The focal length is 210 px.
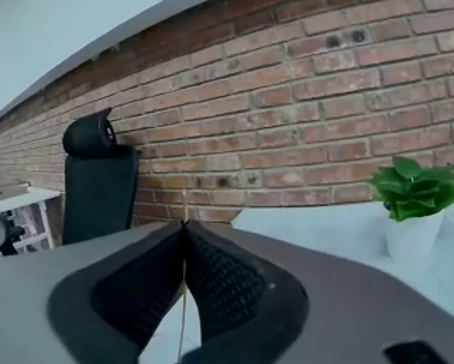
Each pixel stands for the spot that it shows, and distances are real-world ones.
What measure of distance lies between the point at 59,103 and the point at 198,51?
3.013 feet

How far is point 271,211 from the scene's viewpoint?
0.655 m

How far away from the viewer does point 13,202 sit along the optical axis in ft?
2.934

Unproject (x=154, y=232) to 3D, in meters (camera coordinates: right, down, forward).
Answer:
(-0.036, 0.027, 0.108)

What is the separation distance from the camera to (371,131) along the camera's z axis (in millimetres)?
512

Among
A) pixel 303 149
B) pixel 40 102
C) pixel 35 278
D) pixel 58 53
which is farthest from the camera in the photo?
pixel 40 102

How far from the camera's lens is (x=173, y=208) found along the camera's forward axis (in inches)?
31.51

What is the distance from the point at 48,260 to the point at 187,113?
0.658 m

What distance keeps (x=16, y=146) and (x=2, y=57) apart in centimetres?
78.4

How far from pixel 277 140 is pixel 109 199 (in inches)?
21.84

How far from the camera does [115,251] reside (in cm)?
8.5

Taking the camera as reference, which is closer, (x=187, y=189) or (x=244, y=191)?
(x=244, y=191)

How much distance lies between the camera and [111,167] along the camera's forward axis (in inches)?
25.87

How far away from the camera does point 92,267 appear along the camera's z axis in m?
0.070

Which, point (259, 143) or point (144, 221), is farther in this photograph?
point (144, 221)

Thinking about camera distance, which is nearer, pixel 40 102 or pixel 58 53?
pixel 58 53

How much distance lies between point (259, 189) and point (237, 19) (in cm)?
52.4

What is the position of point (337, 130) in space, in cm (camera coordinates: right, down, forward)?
(29.8, -12.2, 54.0)

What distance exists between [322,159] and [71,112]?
45.52 inches

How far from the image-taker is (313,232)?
511 millimetres

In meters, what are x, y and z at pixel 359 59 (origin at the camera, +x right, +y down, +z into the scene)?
(0.359, -0.289, 0.462)

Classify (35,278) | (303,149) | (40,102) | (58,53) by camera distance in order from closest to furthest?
(35,278)
(303,149)
(58,53)
(40,102)

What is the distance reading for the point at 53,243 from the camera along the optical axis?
42.35 inches
